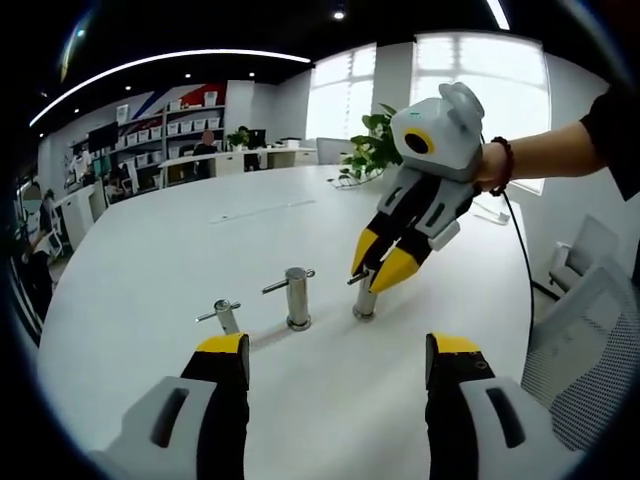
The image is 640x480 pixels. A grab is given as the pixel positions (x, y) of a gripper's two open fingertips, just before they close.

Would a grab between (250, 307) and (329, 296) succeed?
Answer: Yes

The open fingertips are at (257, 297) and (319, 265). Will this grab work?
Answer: No

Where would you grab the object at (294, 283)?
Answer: [[253, 323], [321, 282]]

